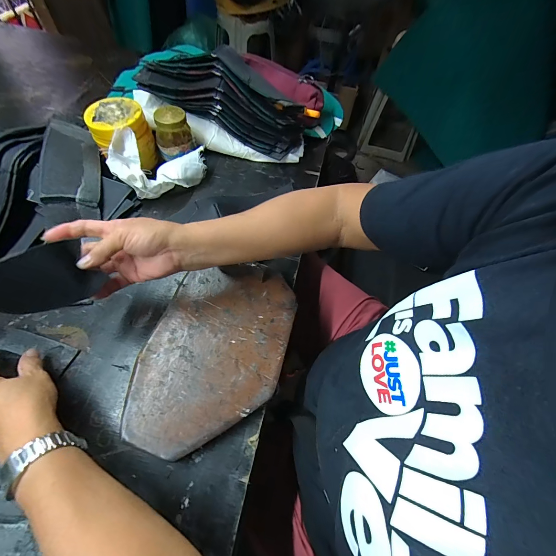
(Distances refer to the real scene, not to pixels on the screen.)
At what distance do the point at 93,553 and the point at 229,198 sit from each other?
461mm

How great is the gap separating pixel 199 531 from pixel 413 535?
0.231 m

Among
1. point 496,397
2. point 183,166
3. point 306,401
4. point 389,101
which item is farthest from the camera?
point 389,101

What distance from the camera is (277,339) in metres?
0.374

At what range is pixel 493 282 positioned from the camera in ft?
0.645

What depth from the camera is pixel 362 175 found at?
5.464 ft

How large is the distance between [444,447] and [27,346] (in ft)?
1.540

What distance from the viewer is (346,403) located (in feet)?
0.953

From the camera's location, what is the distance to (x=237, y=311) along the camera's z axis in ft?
1.277

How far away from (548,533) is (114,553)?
0.872ft

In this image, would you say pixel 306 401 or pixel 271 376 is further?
pixel 306 401

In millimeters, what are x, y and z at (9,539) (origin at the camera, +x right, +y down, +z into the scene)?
(-252, 246, 262)

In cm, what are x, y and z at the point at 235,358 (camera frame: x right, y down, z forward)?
(-5.5, 10.3, 35.7)

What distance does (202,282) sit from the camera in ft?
1.350

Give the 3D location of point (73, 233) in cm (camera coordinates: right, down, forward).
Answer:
(-24.2, -5.2, 33.1)

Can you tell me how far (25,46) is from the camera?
0.766m

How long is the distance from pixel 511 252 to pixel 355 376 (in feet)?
0.587

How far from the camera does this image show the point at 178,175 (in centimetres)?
49.4

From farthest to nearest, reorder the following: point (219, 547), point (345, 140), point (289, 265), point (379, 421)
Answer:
point (345, 140), point (289, 265), point (219, 547), point (379, 421)

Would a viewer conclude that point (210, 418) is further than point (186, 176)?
No

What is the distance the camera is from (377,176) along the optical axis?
67.7 cm

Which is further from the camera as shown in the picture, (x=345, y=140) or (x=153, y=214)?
(x=345, y=140)

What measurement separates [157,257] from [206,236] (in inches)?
2.35
